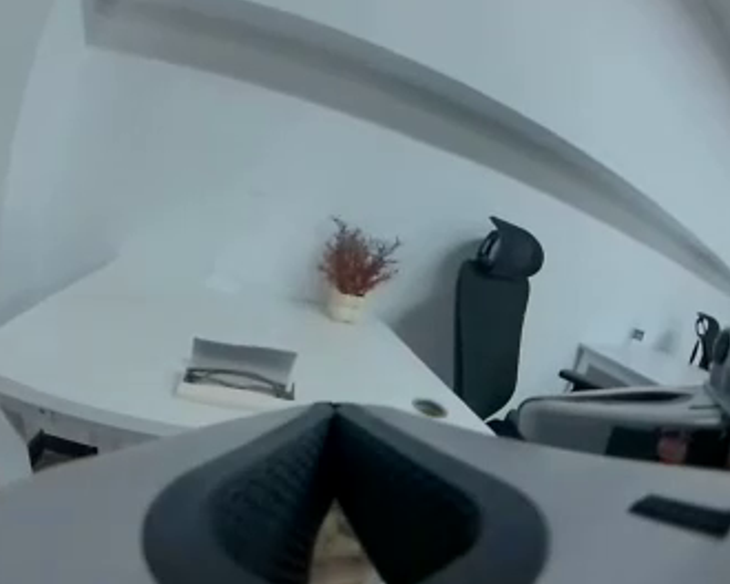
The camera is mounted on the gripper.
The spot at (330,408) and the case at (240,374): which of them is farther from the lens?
The case at (240,374)

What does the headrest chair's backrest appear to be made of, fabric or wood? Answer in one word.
Fabric

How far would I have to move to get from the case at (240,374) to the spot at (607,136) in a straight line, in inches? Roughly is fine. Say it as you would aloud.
Fifty-seven inches

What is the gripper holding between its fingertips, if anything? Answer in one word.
Nothing

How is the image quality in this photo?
The image is somewhat soft and blurry, with a cool, bluish-grey tint.

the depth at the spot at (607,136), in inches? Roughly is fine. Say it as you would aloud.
Forty-one inches

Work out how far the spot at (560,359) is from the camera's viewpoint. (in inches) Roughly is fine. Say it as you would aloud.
Sixty inches

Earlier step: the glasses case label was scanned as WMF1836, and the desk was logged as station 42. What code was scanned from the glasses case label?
The code was WMF1836

